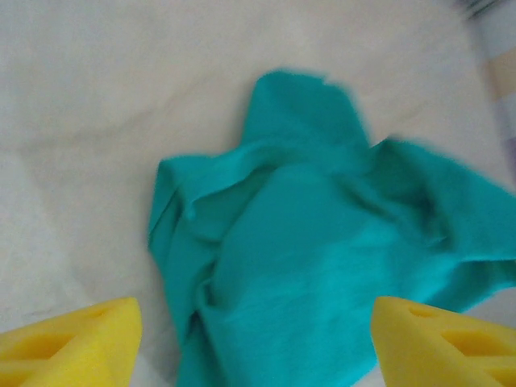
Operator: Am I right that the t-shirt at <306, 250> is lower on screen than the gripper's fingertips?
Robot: No
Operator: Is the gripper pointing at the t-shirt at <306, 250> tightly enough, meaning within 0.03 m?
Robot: No
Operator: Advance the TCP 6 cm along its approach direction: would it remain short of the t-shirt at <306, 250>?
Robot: Yes
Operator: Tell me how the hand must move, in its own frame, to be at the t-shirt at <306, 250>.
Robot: Right: 0.034 m / down: 0.050 m / forward: 0.100 m
